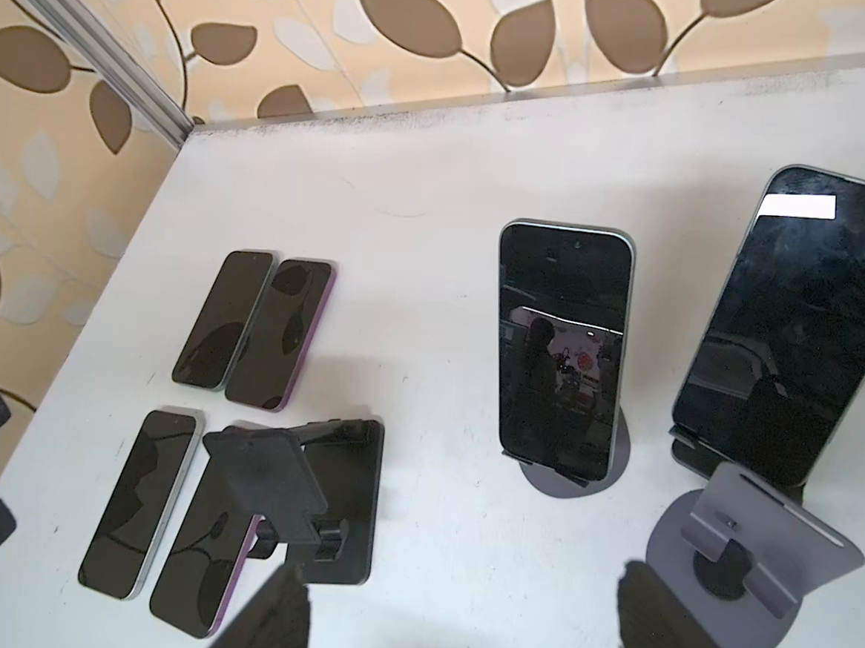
Query: Sharing only one half of the picture, right or left, which half would mostly show the grey stand near (783, 544)?
Result: Right.
Query: If air were blown at the grey stand near (783, 544) from the outside inward toward the photo's middle, which way would the grey stand near (783, 544) be pushed, right or left?
Result: Left.
Query: If the left side of the image is trimmed away right up to the gripper, is the purple phone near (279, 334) removed?
Result: Yes.
Query: A person stands in front of the camera, facing it. Which of their hands, right or left, is nearer to the purple phone?
Result: Right.
